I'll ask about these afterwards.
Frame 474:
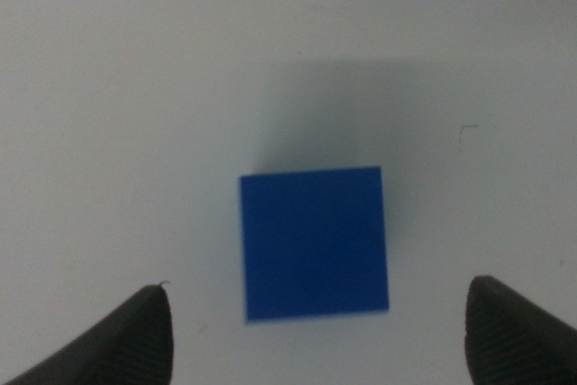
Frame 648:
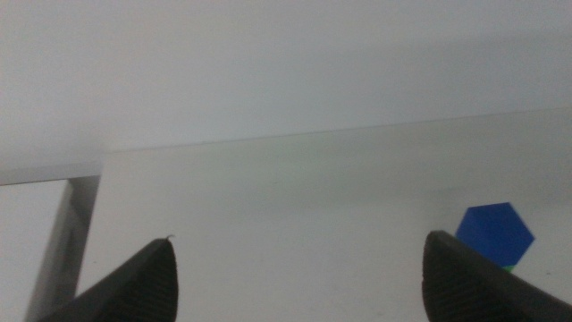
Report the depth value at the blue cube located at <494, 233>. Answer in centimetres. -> 42.2
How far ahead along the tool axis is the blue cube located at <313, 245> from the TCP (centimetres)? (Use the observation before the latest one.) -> 5.1
